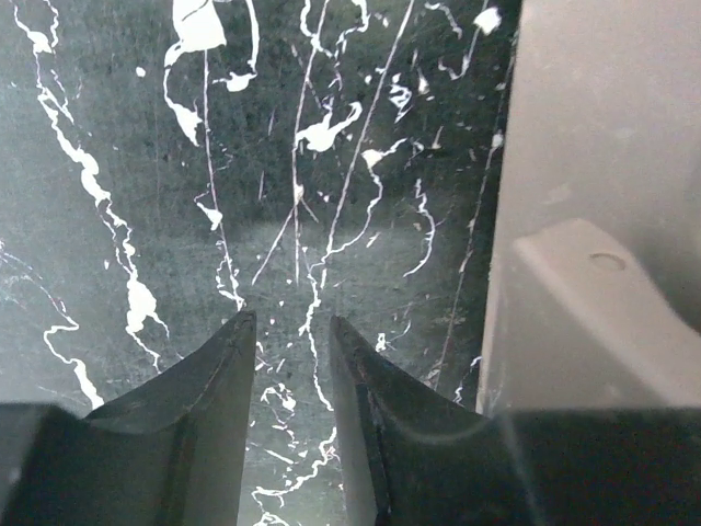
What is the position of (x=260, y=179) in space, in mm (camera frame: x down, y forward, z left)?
(-28, 155, 30)

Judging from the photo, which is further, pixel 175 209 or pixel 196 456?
pixel 175 209

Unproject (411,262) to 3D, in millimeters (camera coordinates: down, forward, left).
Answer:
(0, 181, -22)

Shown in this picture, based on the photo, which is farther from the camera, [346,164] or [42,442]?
[346,164]

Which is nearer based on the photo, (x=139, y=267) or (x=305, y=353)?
(x=139, y=267)

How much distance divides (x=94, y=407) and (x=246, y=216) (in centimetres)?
13.3

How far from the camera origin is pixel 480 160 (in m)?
0.160

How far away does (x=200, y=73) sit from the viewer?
134 mm

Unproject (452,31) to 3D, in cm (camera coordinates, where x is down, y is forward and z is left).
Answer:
(-6.4, 13.6, -2.8)

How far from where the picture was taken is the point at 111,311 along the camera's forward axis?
0.596 ft

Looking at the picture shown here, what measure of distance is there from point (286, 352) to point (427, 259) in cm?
7.3

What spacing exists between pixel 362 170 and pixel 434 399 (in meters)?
0.092

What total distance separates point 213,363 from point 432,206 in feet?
0.326

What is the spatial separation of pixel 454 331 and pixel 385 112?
0.100 m

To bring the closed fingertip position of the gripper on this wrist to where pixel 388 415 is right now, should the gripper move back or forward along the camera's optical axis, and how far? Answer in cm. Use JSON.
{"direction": "back", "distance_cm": 7.6}

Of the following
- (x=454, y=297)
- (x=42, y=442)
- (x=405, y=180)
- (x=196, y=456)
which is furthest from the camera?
(x=454, y=297)

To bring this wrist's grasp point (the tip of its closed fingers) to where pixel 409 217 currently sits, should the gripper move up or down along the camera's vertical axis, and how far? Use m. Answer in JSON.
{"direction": "up", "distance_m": 0.035}

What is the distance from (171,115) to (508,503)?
13.9cm

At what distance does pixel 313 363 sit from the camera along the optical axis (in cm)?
20.8

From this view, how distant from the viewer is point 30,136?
13.8cm

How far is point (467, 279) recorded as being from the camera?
0.619 ft

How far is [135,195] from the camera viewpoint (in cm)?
15.4

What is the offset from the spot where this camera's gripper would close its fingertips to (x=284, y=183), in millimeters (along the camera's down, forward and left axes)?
(-46, 9, 3)

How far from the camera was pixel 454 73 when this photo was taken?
0.467 feet

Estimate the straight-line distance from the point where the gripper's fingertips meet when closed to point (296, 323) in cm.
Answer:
4.6

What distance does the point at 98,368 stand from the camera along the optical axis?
200 millimetres

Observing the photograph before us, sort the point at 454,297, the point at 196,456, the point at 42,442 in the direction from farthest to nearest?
the point at 454,297, the point at 196,456, the point at 42,442
